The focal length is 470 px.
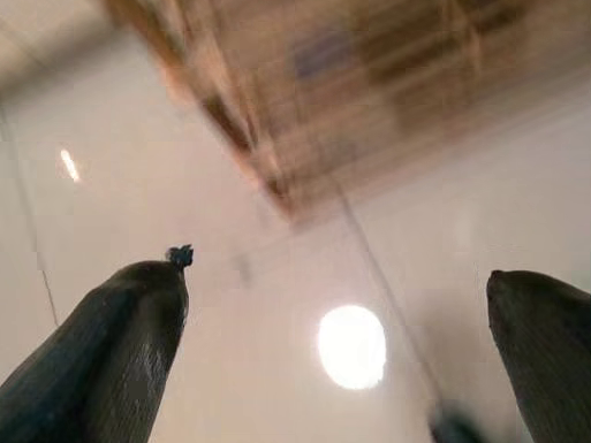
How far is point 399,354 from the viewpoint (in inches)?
27.46

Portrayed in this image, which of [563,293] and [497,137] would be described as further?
[497,137]

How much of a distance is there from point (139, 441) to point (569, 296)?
0.250 ft

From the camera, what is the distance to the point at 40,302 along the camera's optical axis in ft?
2.825

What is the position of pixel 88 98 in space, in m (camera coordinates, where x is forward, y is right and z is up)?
(0.932, -0.410, 0.243)

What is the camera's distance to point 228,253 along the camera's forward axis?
79.8 cm

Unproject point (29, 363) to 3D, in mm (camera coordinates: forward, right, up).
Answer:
(64, -36, -19)

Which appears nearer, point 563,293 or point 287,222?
point 563,293

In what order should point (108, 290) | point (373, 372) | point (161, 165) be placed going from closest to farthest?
1. point (108, 290)
2. point (373, 372)
3. point (161, 165)

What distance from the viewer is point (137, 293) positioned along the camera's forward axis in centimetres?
7.6

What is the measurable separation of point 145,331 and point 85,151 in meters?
0.925

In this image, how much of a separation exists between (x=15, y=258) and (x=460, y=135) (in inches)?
33.52

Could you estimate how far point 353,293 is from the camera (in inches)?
28.95

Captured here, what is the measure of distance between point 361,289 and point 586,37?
24.52 inches

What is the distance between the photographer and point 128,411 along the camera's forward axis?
7.1cm

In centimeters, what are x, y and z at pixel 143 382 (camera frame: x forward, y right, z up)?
(7.6, -2.5, -2.7)

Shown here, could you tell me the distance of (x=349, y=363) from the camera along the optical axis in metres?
0.712

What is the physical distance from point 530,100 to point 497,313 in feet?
2.831

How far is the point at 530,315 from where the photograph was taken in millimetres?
84

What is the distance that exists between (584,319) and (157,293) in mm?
70

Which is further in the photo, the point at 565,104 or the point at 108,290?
the point at 565,104

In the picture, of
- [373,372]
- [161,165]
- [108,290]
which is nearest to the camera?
[108,290]

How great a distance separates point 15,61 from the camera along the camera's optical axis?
842 mm
